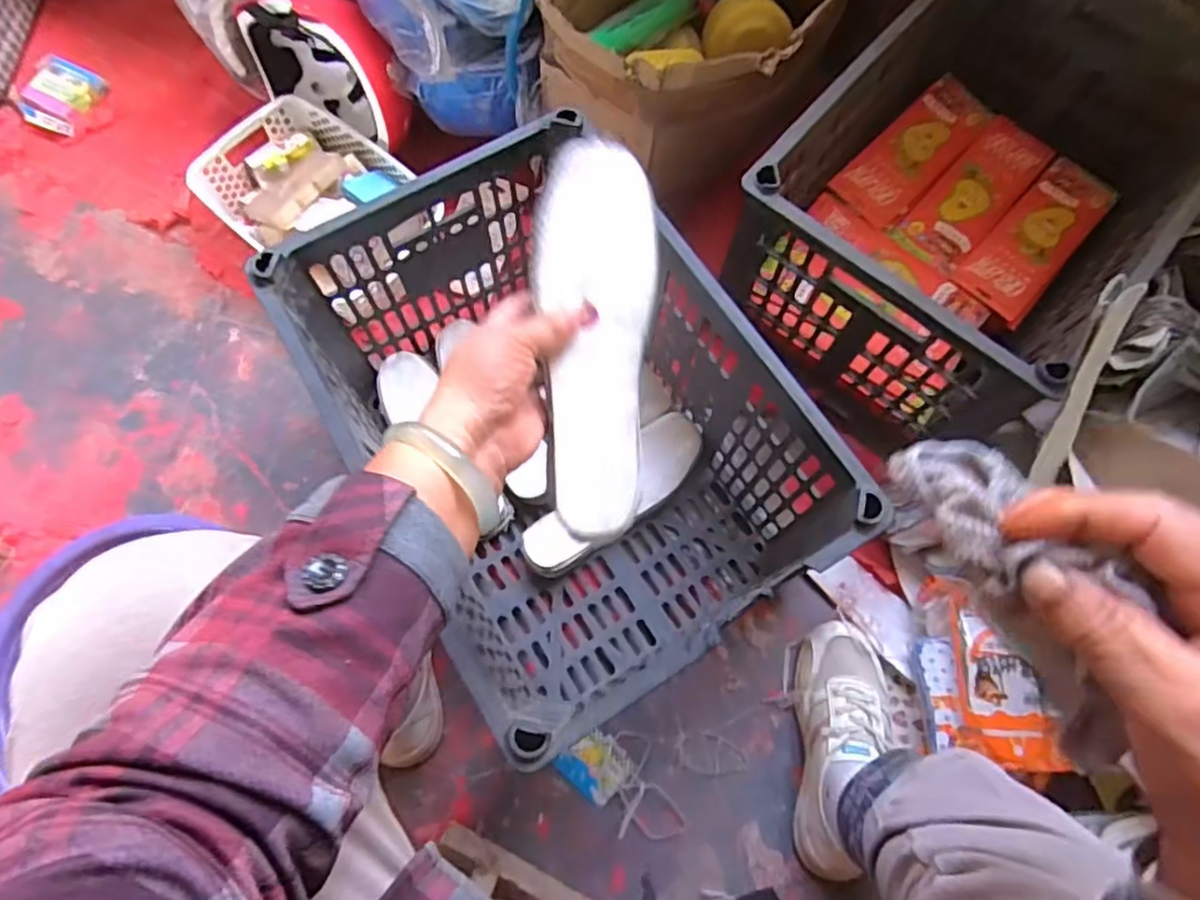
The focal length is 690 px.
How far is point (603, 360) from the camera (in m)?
0.411
